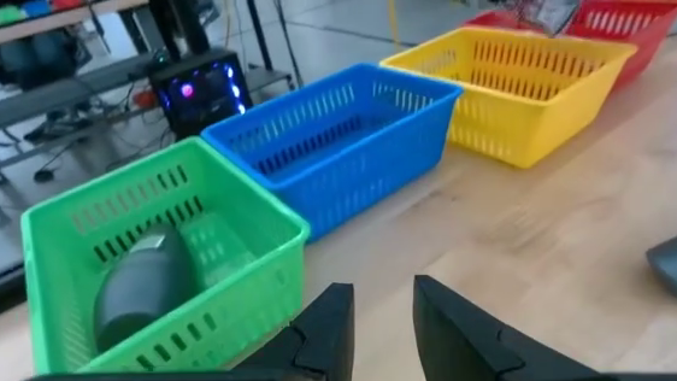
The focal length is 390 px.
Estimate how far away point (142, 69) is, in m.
2.243
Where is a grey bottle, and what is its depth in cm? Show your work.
Location: (142, 286)
Edges: (93, 311), (190, 251)
Apparent size = √((190 − 93)² + (311 − 251)²) = 114 px
True size ≈ 6.0 cm
Depth = focal length × true size ÷ apparent size = 390 × 6.0 ÷ 114 = 20.5 cm
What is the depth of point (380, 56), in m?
2.855
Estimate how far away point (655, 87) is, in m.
0.336
